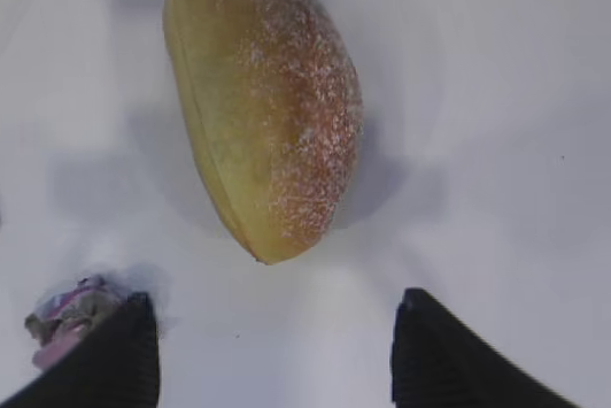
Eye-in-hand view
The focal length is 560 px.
end effector aim correction toward the golden oval bread bun - Left 0.1 centimetres; up 2.8 centimetres.
the golden oval bread bun offset from the fingertips along pointing direction - 6.9 centimetres.
